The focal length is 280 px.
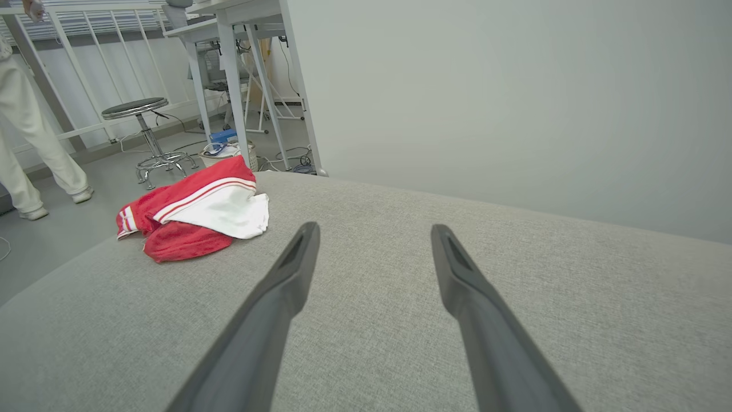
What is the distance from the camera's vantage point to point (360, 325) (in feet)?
0.782

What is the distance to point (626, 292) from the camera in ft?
0.770

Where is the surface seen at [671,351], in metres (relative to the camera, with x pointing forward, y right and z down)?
(0.186, 0.219, 0.105)

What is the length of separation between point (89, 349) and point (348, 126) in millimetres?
642

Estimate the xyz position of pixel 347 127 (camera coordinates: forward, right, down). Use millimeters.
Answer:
(754, -45, -206)

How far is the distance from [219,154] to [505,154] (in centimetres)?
150.3

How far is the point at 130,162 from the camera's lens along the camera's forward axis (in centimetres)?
227.7

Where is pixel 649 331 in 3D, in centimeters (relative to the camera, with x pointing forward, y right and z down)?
(20.2, 21.7, 9.6)

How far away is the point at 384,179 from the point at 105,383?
2.116 ft

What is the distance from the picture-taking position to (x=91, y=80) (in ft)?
7.616

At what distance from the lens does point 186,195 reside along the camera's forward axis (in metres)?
0.384

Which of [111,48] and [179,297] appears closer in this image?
[179,297]

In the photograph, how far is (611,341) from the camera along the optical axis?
0.653ft

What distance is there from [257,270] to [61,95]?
3.180 meters

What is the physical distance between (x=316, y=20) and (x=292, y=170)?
103.3cm

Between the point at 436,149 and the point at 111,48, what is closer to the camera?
the point at 436,149

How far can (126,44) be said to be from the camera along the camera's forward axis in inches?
96.11

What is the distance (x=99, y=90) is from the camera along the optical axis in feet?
7.804

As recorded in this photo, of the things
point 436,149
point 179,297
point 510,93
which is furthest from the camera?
point 436,149

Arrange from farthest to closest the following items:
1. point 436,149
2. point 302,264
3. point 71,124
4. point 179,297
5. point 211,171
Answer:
point 71,124 > point 436,149 > point 211,171 > point 179,297 > point 302,264

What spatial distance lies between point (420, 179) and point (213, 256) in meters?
0.499

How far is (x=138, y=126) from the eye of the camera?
259.4cm

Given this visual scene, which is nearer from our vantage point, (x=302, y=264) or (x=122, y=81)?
(x=302, y=264)
